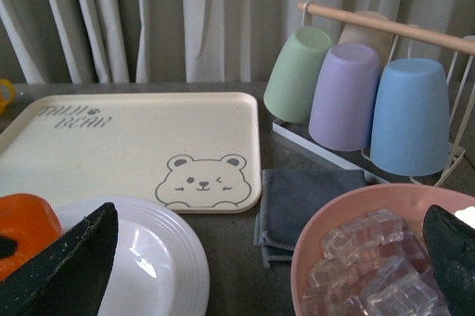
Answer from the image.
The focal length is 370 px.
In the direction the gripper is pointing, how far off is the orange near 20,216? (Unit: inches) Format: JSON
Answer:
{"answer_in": 3.9}
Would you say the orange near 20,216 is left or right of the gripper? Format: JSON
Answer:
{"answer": "left"}
